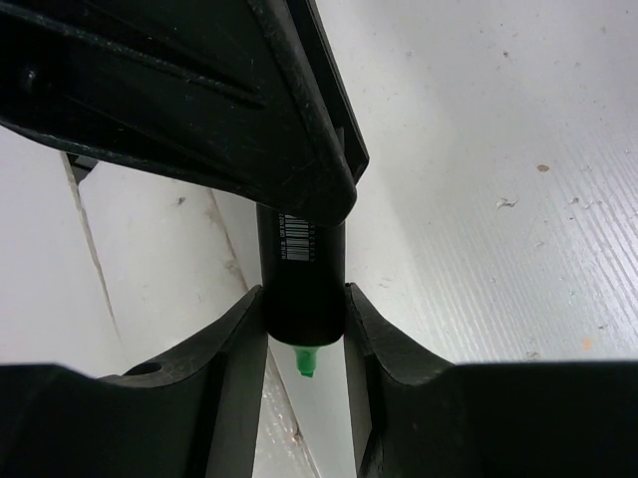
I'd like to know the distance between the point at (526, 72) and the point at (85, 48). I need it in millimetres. 229
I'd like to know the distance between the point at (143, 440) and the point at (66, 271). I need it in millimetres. 369
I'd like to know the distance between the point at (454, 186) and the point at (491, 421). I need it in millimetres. 223
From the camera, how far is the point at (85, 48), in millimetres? 73
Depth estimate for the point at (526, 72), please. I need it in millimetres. 223
